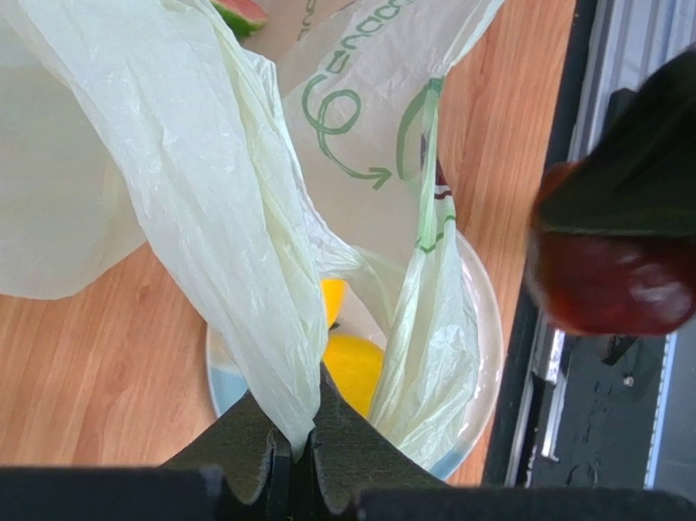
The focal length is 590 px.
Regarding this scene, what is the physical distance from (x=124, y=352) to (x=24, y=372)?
5.2 centimetres

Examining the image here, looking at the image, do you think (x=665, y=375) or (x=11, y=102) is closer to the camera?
(x=11, y=102)

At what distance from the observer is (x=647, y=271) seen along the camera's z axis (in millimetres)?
256

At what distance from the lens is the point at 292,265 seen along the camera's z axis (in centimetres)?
10.7

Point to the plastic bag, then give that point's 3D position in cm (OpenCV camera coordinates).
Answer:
(160, 133), at (-3.2, -2.1, 9.8)

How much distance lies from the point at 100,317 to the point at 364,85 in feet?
0.73

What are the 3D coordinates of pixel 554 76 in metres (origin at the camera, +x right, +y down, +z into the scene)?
(0.161, -0.144, 0.484)

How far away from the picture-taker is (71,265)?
11.72 inches

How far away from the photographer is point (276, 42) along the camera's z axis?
1.135 feet

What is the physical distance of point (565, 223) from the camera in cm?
26.3

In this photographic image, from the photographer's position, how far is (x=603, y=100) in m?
0.50

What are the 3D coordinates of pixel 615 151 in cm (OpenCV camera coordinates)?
(10.8, -4.4, 25.1)

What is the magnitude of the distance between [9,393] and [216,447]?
0.863 ft

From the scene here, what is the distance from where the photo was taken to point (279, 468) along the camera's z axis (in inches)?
3.03

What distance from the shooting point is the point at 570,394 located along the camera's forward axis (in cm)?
45.9

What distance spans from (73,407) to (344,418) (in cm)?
25.7

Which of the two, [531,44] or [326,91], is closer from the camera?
[326,91]

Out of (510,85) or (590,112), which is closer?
(510,85)
